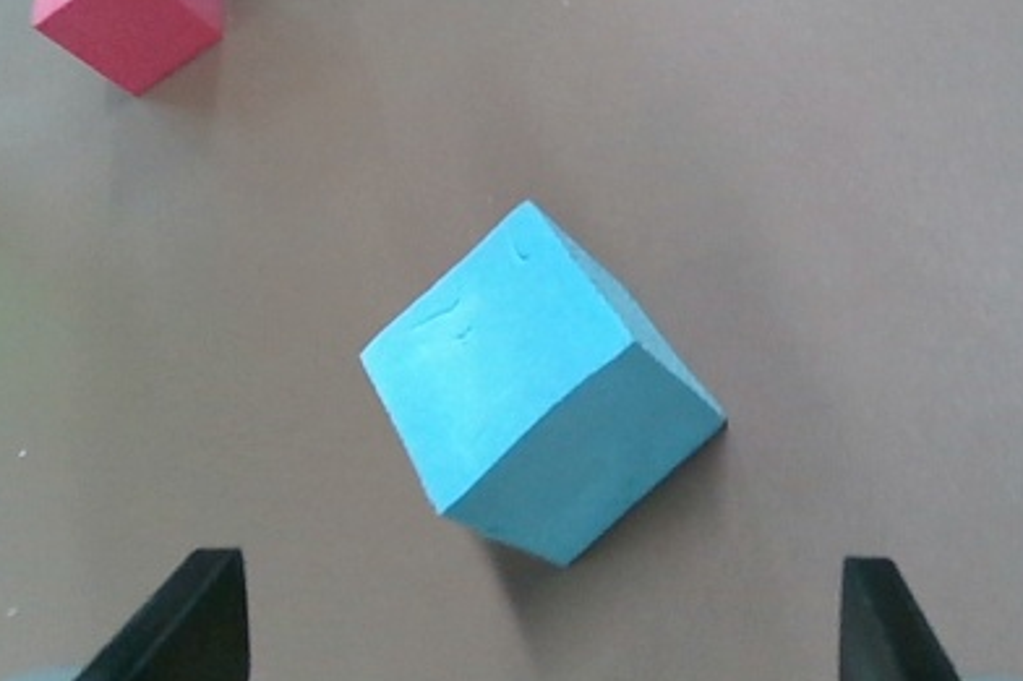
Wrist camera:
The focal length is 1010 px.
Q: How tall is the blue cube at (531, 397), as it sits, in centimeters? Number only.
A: 6.1
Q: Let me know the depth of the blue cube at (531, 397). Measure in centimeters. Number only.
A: 24.1
